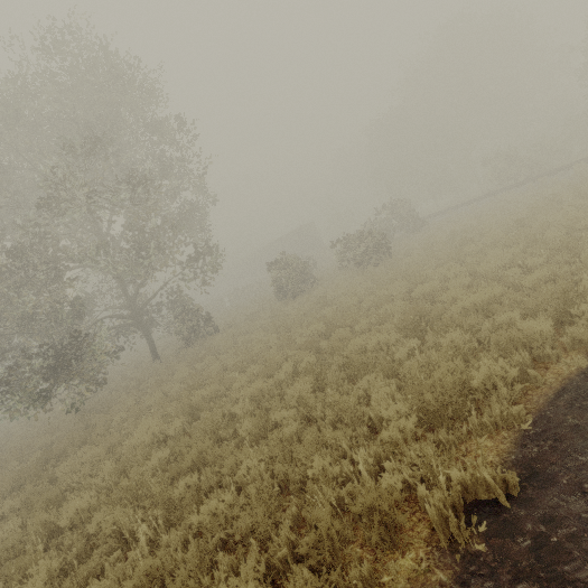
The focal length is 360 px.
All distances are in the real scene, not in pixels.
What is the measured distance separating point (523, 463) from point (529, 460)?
7 centimetres

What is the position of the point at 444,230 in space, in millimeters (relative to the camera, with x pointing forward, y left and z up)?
(22536, -9292, 4047)

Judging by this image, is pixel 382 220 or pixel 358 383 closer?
pixel 358 383

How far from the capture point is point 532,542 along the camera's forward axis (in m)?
3.45

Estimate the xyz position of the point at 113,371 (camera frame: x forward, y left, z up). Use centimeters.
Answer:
(2466, 1252, -527)

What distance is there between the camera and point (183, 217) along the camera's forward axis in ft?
71.8

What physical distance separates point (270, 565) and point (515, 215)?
1747 cm

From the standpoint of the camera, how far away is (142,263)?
16.4 metres

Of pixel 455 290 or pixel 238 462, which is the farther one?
pixel 455 290

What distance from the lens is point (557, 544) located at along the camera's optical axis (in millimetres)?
3347

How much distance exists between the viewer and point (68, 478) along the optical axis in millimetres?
8674

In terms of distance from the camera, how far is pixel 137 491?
6.42 meters

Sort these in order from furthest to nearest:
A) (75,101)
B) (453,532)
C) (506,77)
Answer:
(506,77)
(75,101)
(453,532)

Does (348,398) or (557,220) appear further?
(557,220)

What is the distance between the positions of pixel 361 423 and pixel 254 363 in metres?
7.04

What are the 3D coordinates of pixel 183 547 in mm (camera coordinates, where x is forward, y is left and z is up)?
(5052, 1520, -3415)

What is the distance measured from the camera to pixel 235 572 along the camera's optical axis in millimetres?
4283

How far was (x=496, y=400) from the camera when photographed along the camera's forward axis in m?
5.23

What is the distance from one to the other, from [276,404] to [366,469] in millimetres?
3076

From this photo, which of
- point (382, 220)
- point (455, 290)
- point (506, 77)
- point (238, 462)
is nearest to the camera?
point (238, 462)

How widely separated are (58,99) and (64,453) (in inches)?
616
